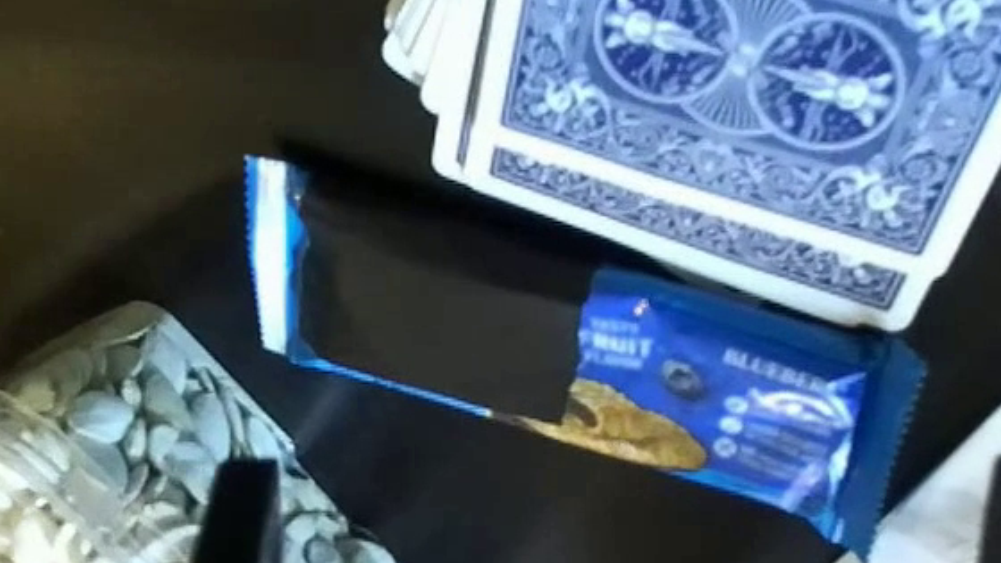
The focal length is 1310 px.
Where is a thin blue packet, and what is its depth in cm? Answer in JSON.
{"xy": [453, 306], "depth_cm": 27.3}
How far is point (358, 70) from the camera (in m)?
0.261
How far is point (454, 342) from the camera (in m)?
0.279
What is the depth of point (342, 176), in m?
0.279
